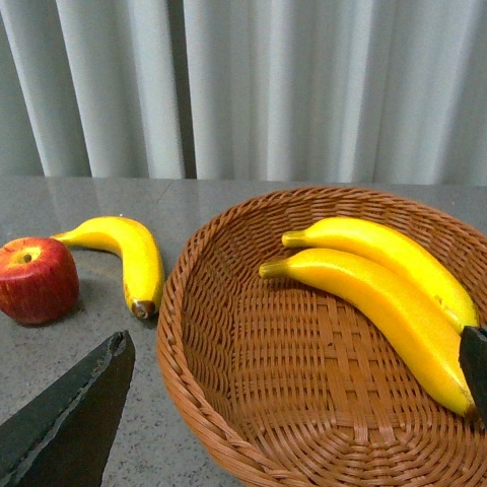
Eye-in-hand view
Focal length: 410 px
What is the full left/right, up/down, forward/back move of the jaws toward the brown wicker basket @ (290, 388)? No need to be exact.
=> Travel 2 cm right, 15 cm down and 11 cm forward.
Is the banana @ (417, 329) positioned less than 14 cm from the arm's fingertips? Return a boolean.
=> False
